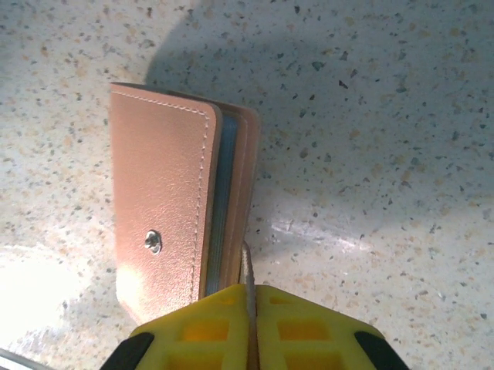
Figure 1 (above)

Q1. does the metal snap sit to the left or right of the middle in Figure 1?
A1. Left.

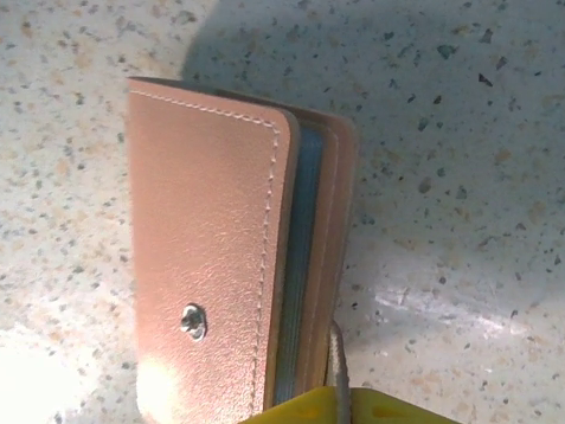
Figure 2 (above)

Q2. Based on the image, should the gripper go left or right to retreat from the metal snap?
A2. Right.

